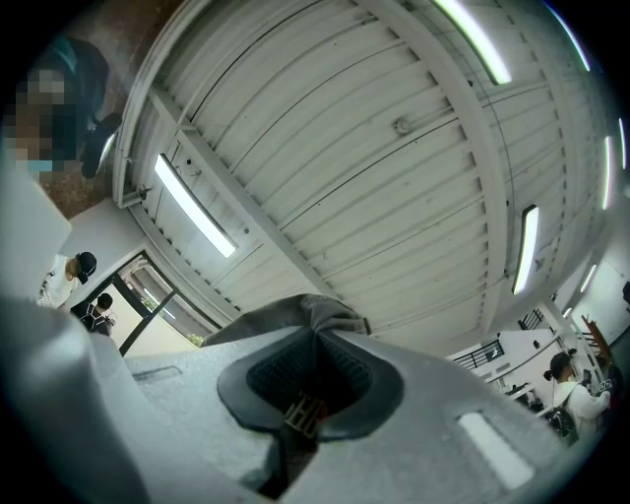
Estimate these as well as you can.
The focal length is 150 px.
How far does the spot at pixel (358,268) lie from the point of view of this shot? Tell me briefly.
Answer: 1.51 meters or so.
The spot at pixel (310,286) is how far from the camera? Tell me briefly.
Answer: About 1.49 meters from the camera.
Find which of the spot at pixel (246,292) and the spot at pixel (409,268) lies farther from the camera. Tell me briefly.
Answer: The spot at pixel (246,292) is further.
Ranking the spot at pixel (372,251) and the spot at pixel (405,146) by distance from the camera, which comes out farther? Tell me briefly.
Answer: The spot at pixel (372,251), I'd say.
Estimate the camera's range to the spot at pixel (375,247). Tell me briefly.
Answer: About 1.34 meters from the camera.
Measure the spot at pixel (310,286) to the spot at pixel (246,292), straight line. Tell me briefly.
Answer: I get 1.20 meters.
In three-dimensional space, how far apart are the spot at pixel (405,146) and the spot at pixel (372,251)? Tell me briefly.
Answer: Close to 0.93 meters.
